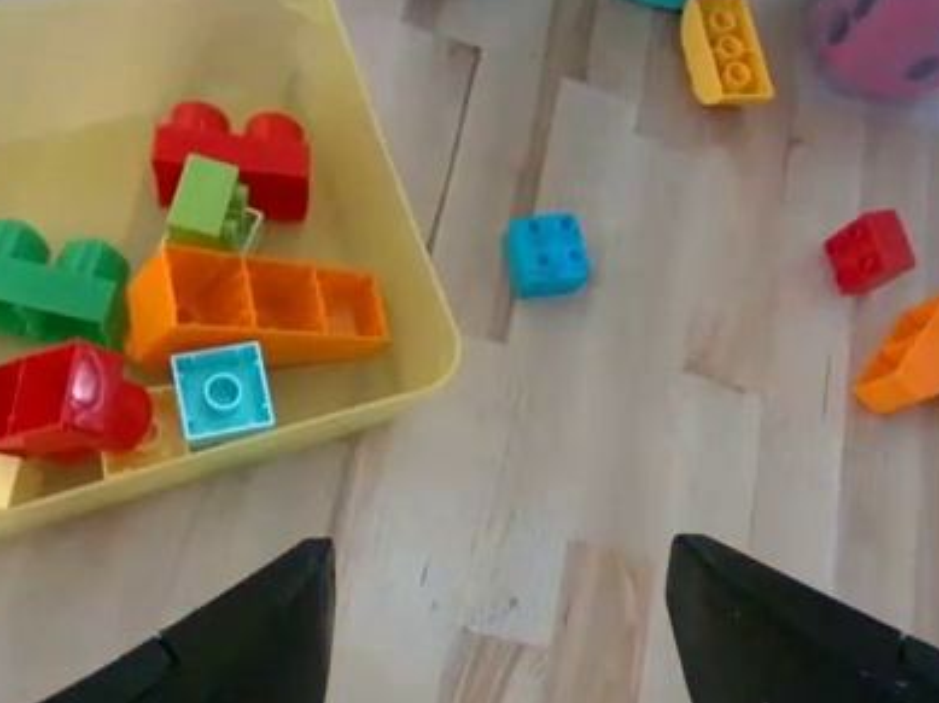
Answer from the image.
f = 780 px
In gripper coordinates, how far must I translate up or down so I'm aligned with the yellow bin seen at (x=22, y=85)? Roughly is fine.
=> Move the gripper 8cm up.
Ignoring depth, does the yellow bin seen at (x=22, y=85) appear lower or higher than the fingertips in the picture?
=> The yellow bin seen at (x=22, y=85) is higher in the picture.
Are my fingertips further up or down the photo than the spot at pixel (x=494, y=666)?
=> In the photo, the fingertips appear further up.
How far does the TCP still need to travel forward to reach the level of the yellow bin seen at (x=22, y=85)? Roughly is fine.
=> The yellow bin seen at (x=22, y=85): 26cm.
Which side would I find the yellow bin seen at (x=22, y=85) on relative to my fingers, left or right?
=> Left!
